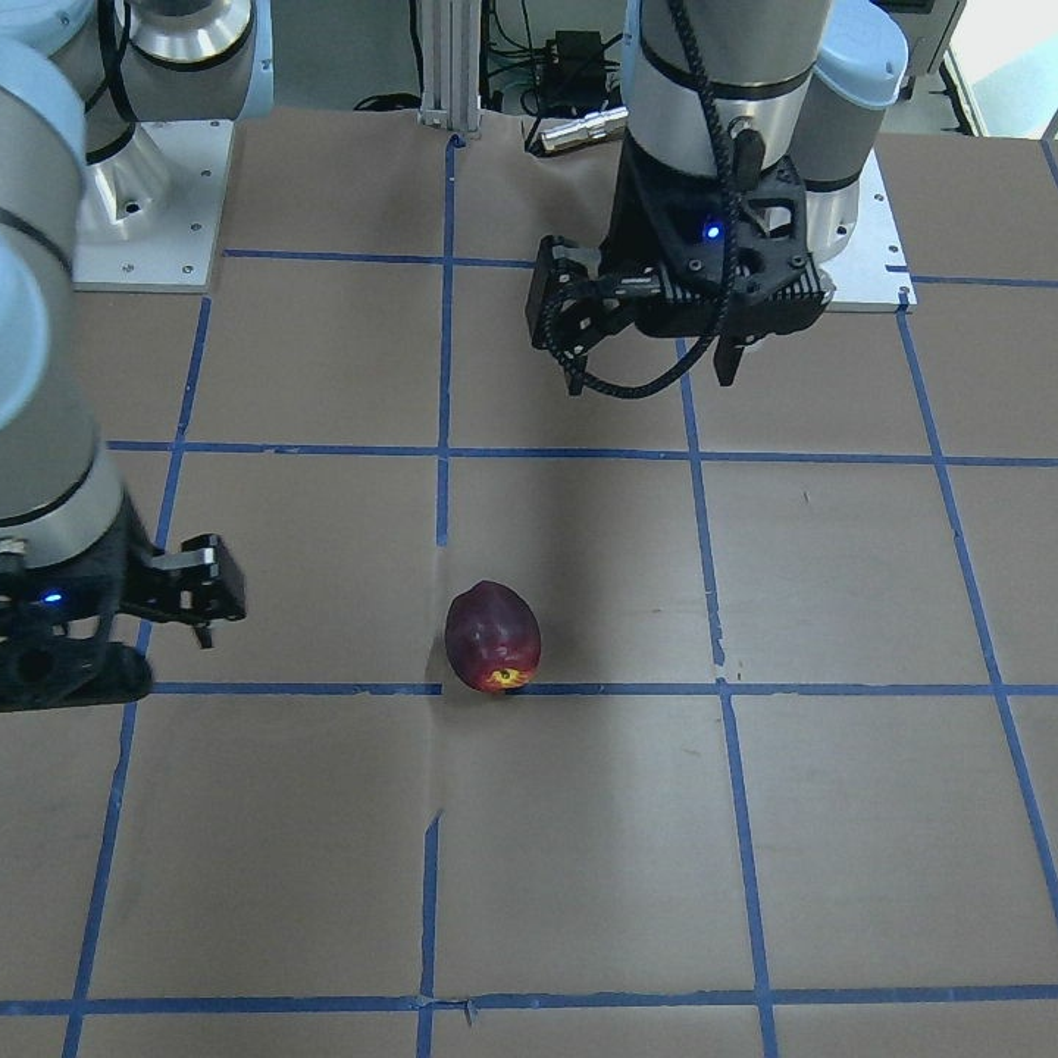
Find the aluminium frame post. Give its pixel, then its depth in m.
(451, 30), 1.090 m
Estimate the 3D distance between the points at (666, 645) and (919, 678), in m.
0.217
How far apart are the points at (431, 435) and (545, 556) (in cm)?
16.9
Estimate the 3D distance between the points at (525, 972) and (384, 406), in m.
0.528
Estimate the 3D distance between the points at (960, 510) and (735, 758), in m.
0.341
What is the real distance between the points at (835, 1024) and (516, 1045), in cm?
23.2
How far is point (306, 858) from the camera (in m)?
0.779
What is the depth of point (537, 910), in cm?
77.0
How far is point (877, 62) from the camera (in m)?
0.923
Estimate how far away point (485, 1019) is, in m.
0.730
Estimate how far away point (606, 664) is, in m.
0.867
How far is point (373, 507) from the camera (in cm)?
93.9
